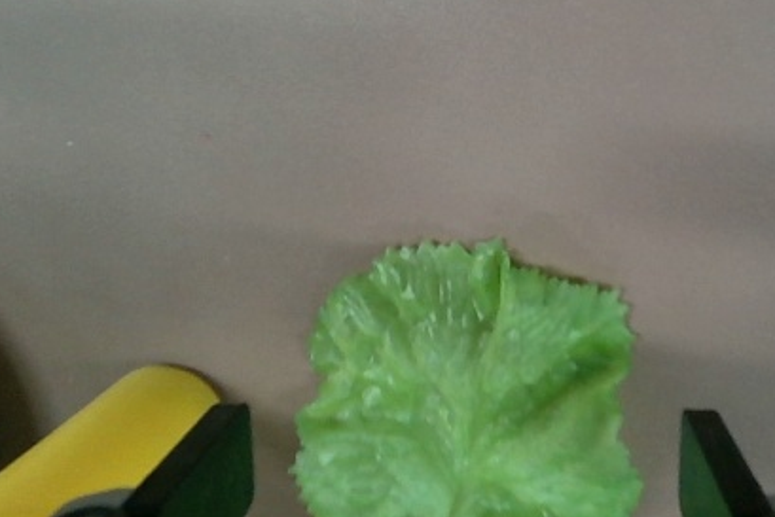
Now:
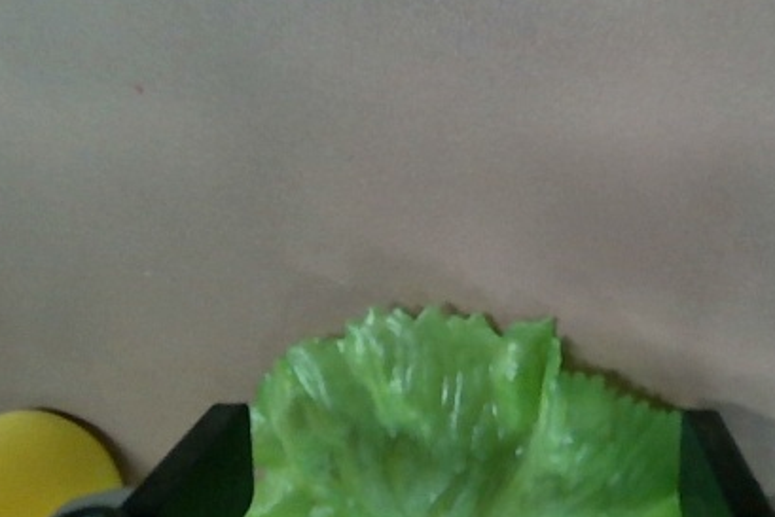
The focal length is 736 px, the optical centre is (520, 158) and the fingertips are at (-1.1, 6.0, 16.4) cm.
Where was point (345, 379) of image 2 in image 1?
[377, 297]
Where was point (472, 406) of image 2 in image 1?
[459, 300]
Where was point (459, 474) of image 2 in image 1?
[457, 345]
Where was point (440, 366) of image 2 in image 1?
[436, 278]
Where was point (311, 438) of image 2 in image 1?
[358, 341]
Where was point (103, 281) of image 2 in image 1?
[194, 267]
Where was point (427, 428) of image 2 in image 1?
[433, 319]
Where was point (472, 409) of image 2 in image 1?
[460, 303]
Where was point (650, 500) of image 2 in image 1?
[576, 339]
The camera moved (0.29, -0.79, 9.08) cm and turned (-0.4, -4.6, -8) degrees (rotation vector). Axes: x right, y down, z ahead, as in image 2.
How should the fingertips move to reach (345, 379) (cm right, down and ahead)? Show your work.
In image 1: (377, 297)
Lens distortion: small
Without the rotation = (377, 297) rotated by (0.4, 4.6, 8) degrees = (420, 273)
Disparity in y = 273 - 379 = -106 px
Pixels from centre = 273 - 158 = 115 px
Depth = (focal length * move down - pixels from centre * move ahead) / disparity = (736 * (-0.79) - 115 * 9.08) / (-106) = (-581.44 - 1044.2) / (-106) = -1625.64 / (-106) = 15.3 cm
Right of the camera = (x - centre x) * depth / focal length = (345 - 520) * 15.3 / 736 = -3.6 cm
Down from the camera = (y - centre y) * depth / focal length = (379 - 158) * 15.3 / 736 = 4.6 cm
Offset = (right, down, depth) - fingertips = (-3.6, 4.6, 15.3) - (-1.1, 6.0, 16.4) = (-2.5, -1.4, -1.1) cm
Is that point where the fingertips would close? maybe
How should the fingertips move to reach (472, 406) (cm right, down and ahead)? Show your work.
In image 1: (459, 300)
Lens distortion: small
Without the rotation = (459, 300) rotated by (0.4, 4.6, 8) degrees = (499, 288)
Disparity in y = 288 - 406 = -118 px
Pixels from centre = 288 - 158 = 130 px
Depth = (focal length * move down - pixels from centre * move ahead) / disparity = (736 * (-0.79) - 130 * 9.08) / (-118) = (-581.44 - 1180.4) / (-118) = -1761.84 / (-118) = 14.9 cm
Right of the camera = (x - centre x) * depth / focal length = (472 - 520) * 14.9 / 736 = -1.0 cm
Down from the camera = (y - centre y) * depth / focal length = (406 - 158) * 14.9 / 736 = 5.0 cm
Offset = (right, down, depth) - fingertips = (-1.0, 5.0, 14.9) - (-1.1, 6.0, 16.4) = (0.1, -1.0, -1.5) cm
Is that point where the fingertips would close? maybe
